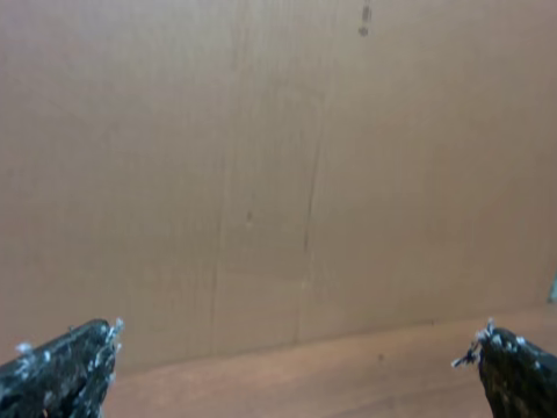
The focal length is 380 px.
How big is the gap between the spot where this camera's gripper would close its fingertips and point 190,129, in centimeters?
46.0

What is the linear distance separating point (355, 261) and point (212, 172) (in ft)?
0.975

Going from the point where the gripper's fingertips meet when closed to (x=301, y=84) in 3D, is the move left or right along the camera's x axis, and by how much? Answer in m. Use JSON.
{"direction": "right", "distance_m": 0.028}

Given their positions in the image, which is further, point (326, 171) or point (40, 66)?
point (326, 171)

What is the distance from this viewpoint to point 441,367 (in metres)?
0.621

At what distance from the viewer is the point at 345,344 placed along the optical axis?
669mm

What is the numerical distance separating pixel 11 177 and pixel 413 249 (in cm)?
63.0

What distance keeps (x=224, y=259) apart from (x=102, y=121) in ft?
0.821

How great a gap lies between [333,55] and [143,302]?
45.3 cm

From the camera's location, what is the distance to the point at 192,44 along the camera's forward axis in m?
0.487

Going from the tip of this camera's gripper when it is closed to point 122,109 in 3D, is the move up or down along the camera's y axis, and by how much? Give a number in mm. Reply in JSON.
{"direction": "up", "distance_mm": 158}

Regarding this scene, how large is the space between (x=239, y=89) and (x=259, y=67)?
0.041 metres

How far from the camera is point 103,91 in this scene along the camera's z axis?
470 mm

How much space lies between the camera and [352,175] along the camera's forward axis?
0.614 meters

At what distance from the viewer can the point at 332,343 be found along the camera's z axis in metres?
0.670

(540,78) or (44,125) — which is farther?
(540,78)

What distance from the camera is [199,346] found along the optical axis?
60.0 cm

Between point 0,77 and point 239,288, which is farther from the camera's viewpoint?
point 239,288

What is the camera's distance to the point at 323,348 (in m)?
0.650

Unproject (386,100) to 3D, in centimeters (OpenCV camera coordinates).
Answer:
(17.5, -17.5, 59.6)

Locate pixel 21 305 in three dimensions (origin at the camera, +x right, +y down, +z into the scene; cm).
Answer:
(-33.1, 12.5, 50.4)

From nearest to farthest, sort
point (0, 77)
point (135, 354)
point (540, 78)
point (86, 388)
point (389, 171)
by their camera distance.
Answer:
point (86, 388) → point (0, 77) → point (135, 354) → point (389, 171) → point (540, 78)

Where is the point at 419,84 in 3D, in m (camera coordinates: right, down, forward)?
(0.233, -0.206, 0.606)

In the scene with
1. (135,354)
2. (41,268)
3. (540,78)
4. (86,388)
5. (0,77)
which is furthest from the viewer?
(540,78)

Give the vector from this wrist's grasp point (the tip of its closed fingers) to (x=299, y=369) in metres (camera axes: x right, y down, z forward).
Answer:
(0.029, 0.221, 0.500)

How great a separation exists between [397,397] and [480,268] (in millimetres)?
378

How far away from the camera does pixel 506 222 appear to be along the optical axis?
2.511 feet
